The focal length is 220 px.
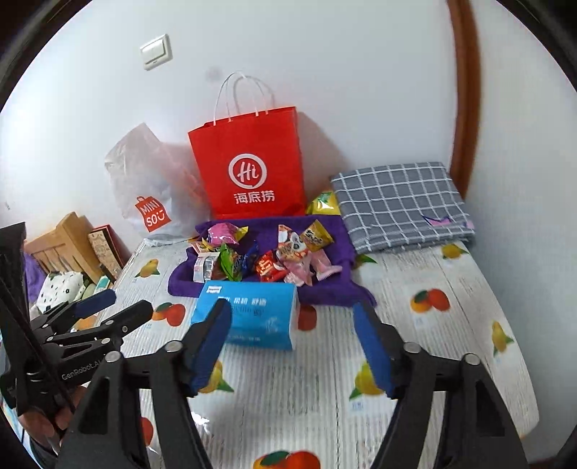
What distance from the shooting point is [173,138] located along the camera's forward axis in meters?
0.493

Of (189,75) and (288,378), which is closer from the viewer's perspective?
(288,378)

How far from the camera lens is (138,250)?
0.548 m

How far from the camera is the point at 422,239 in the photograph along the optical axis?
409 millimetres

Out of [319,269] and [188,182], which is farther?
[188,182]

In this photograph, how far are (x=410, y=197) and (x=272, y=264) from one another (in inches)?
14.55

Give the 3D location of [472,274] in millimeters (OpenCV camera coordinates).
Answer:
(372, 60, 345)

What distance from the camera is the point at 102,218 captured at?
0.664m

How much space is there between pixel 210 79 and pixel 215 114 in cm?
9.6

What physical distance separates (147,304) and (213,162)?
36.7 cm

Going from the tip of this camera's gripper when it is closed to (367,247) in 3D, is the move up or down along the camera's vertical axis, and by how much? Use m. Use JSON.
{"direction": "up", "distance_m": 0.033}

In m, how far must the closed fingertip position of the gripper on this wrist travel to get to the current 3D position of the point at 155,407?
0.096

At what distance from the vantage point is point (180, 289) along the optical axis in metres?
0.394

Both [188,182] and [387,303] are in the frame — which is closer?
[387,303]

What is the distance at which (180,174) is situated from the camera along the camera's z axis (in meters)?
0.472

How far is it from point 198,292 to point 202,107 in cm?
44.0

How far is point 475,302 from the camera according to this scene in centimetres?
29.7

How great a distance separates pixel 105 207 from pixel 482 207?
1.270m

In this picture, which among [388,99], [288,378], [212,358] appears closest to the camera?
[212,358]

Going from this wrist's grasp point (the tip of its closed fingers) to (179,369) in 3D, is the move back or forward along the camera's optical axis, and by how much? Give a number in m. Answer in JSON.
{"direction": "back", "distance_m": 0.062}

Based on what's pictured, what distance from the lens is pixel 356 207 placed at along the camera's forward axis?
0.474 metres

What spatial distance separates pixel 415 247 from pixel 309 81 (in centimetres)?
44.4

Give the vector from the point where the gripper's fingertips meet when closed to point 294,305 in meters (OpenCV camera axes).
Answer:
(0.002, 0.051, 0.189)

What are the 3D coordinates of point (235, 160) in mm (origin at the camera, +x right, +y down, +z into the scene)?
(-120, -179, 433)

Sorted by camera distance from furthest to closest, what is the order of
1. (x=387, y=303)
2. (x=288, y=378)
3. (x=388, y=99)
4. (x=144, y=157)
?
(x=388, y=99) > (x=144, y=157) > (x=387, y=303) > (x=288, y=378)

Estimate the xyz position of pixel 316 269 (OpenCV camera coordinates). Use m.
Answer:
(0.043, 0.042, 0.390)

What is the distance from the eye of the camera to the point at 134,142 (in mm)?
349
